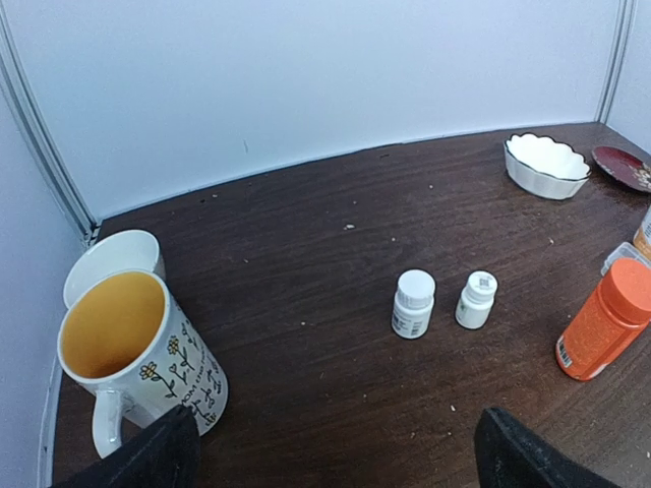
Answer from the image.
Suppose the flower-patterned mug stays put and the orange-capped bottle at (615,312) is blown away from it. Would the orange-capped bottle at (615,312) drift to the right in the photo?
Yes.
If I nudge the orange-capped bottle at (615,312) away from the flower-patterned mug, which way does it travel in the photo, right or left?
Right.
